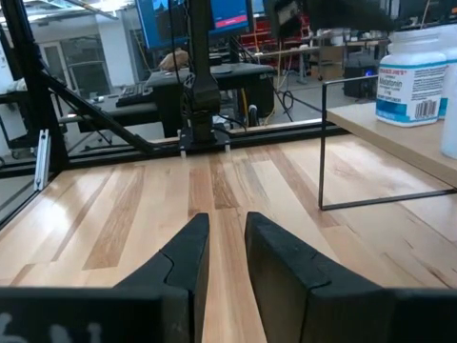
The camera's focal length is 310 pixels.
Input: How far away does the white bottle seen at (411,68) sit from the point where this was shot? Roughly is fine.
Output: 269 millimetres
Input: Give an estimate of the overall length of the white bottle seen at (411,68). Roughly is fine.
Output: 83 millimetres
